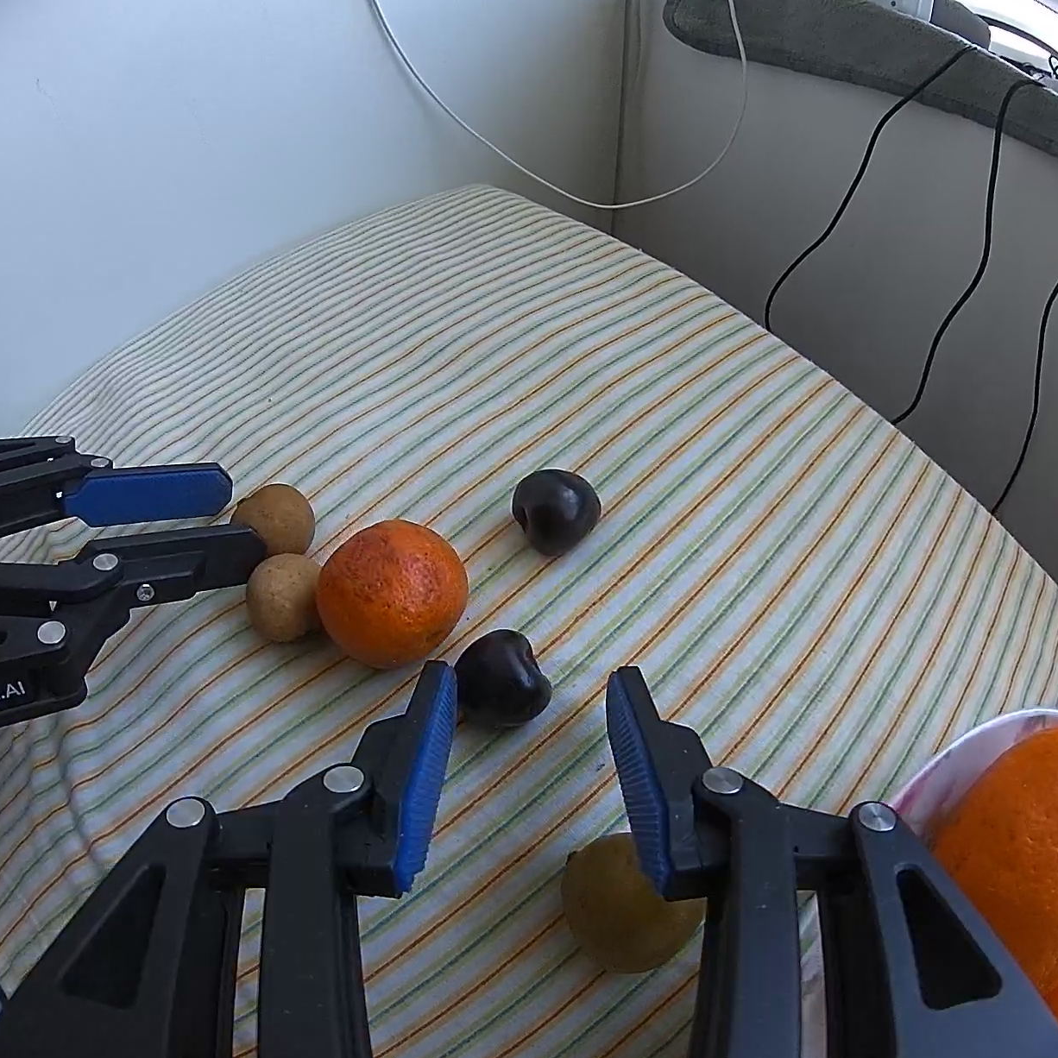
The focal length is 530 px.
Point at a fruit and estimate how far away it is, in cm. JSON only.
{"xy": [394, 589], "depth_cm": 12.0}
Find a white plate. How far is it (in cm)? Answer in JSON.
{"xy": [936, 789], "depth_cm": 8.5}
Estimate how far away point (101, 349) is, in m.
0.223
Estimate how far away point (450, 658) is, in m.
0.140
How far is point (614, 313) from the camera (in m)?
0.216
